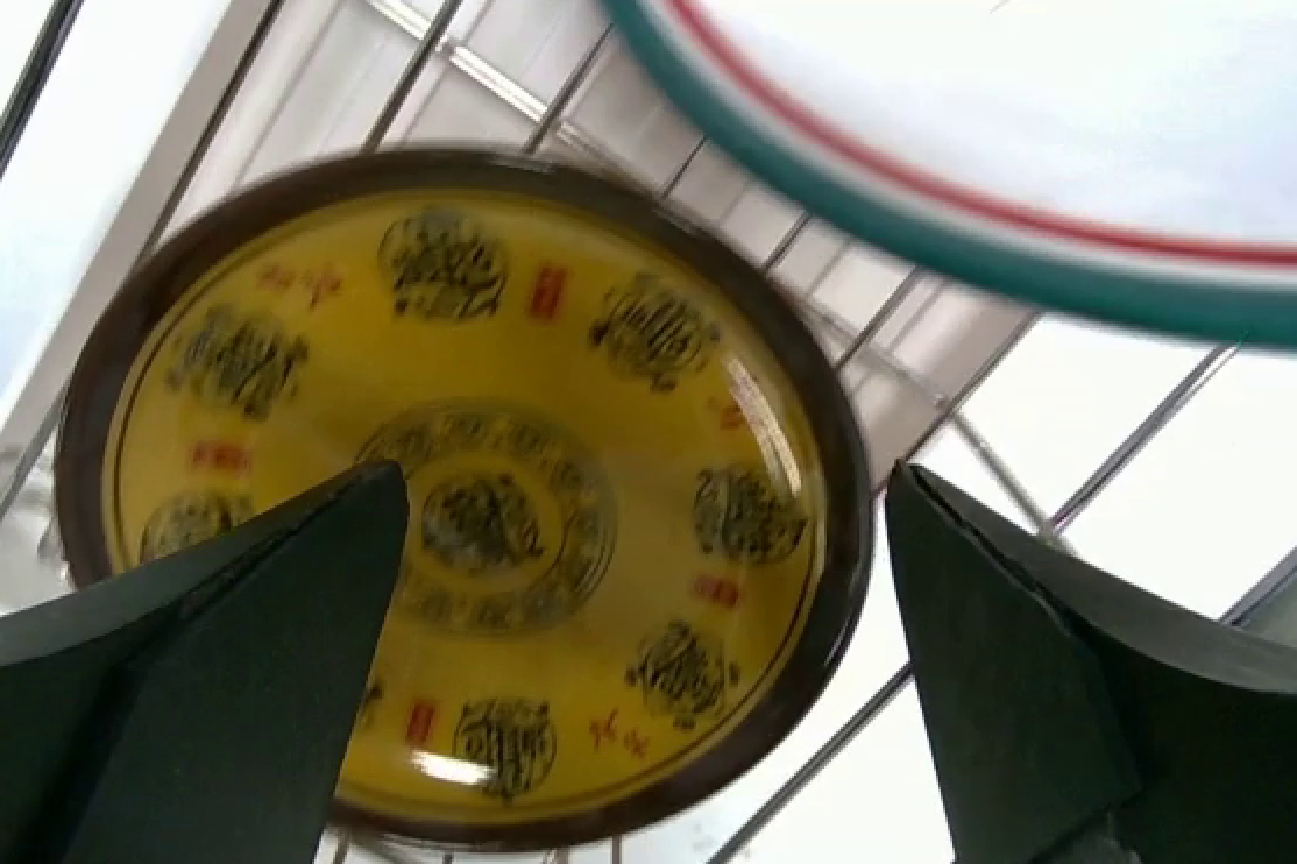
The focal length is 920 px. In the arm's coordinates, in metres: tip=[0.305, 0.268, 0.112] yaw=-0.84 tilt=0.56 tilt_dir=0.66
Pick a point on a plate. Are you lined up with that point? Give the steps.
Plate: pixel (618, 425)
Going straight down, the gripper lands at: (644, 420)
Gap right in the picture ≈ -0.005 m
Gap up in the picture ≈ -0.001 m
Picture right, in the arm's axes = (cos(yaw), sin(yaw)) = (cos(-0.84), sin(-0.84)) = (0.667, -0.745)
Picture up, in the arm's axes = (-sin(yaw), cos(yaw)) = (0.745, 0.667)
Move = gap right * picture right + gap up * picture up = -0.005 * (0.667, -0.745) + (-0.001) * (0.745, 0.667) = (-0.004, 0.003) m
New position = tip + move = (0.305, 0.268) + (-0.004, 0.003) = (0.301, 0.271) m
Distance to move = sqrt((-0.004)^2 + 0.003^2) = 0.005 m
Lined up (within 0.02 m)? 0.005 < 0.02, so yes
